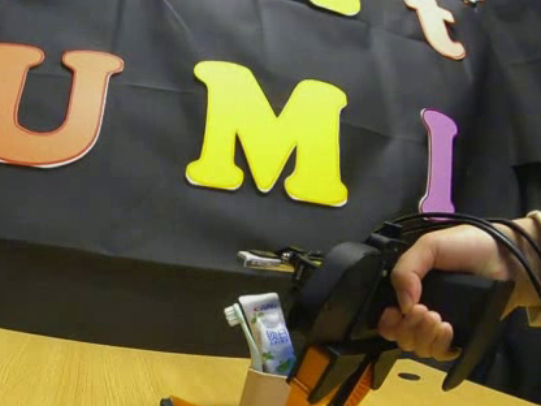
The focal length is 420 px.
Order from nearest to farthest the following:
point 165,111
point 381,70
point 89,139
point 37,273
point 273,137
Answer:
point 37,273
point 89,139
point 165,111
point 273,137
point 381,70

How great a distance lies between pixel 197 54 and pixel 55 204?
1.537 feet

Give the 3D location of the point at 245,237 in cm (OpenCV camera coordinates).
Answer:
(-4.9, 7.4, 79.3)

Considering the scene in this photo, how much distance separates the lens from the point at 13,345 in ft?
1.606

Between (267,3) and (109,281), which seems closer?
(109,281)

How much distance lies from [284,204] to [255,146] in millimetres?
143

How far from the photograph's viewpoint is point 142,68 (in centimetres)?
76.1

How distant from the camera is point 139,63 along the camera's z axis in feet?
2.498

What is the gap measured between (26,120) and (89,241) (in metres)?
0.278

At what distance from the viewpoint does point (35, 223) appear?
60.2 cm

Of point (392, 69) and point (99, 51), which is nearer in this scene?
point (99, 51)

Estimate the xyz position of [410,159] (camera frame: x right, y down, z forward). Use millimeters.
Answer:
(369, -123, 1004)

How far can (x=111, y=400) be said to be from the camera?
1.343 feet

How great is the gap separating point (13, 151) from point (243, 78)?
50.3 cm

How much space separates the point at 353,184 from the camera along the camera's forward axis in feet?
3.053

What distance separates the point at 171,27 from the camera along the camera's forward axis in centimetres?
81.1

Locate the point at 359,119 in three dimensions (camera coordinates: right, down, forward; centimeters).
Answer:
(23.1, -22.0, 97.2)

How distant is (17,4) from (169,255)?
26.72 inches

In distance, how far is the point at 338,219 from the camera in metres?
0.896

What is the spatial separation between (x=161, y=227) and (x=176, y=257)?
0.066 metres

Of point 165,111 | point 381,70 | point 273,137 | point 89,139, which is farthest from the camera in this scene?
point 381,70

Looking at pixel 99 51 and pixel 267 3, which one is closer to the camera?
pixel 99 51

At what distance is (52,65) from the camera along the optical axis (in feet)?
2.206
